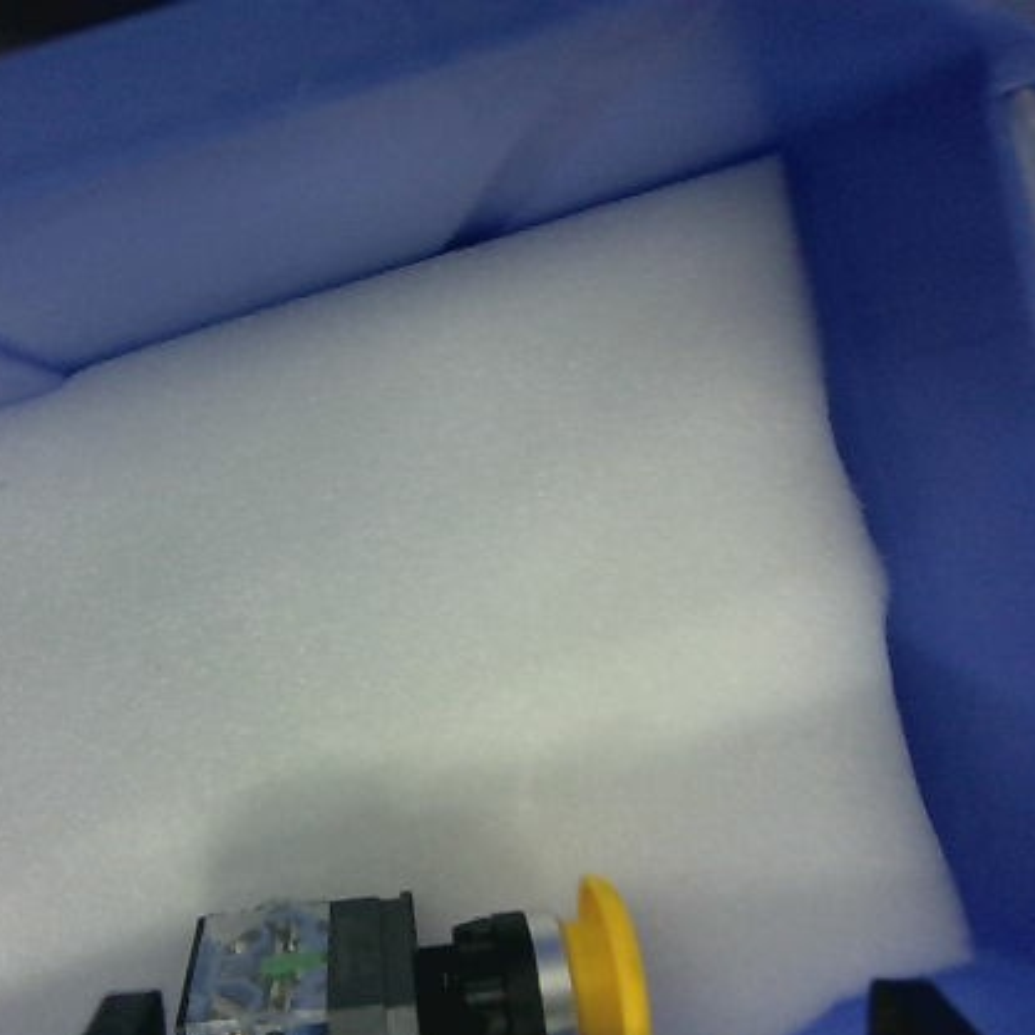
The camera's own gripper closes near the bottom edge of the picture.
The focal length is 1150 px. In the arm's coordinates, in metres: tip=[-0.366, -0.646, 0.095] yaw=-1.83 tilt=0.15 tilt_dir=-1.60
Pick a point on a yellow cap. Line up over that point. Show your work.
Yellow cap: pixel (599, 941)
Going straight down, the gripper lands at: (469, 931)
Error right in the picture ≈ 0.020 m
Error up in the picture ≈ -0.001 m
Picture right, in the arm's axes = (cos(yaw), sin(yaw)) = (cos(-1.83), sin(-1.83)) = (-0.256, -0.967)
Picture up, in the arm's axes = (-sin(yaw), cos(yaw)) = (0.967, -0.256)
Move = error right · picture right + error up · picture up = 0.020 · (-0.256, -0.967) + (-0.001) · (0.967, -0.256) = (-0.006, -0.019) m
Goal = tip + move = (-0.366, -0.646) + (-0.006, -0.019) = (-0.372, -0.665) m
Length of the move = √((-0.006)² + (-0.019)²) = 0.01992 m
Lined up before moving (within 0.02 m)? 0.01992 < 0.02, so yes
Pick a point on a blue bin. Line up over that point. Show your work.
Blue bin: pixel (3, 224)
Going straight down, the gripper lands at: (469, 931)
Error right in the picture ≈ -0.054 m
Error up in the picture ≈ 0.097 m
Picture right, in the arm's axes = (cos(yaw), sin(yaw)) = (cos(-1.83), sin(-1.83)) = (-0.256, -0.967)
Picture up, in the arm's axes = (-sin(yaw), cos(yaw)) = (0.967, -0.256)
Move = error right · picture right + error up · picture up = -0.054 · (-0.256, -0.967) + 0.097 · (0.967, -0.256) = (0.108, 0.027) m
Goal = tip + move = (-0.366, -0.646) + (0.108, 0.027) = (-0.258, -0.619) m
Length of the move = √(0.108² + 0.027²) = 0.111 m
Lined up before moving (within 0.02 m)? 0.111 ≥ 0.02, so no
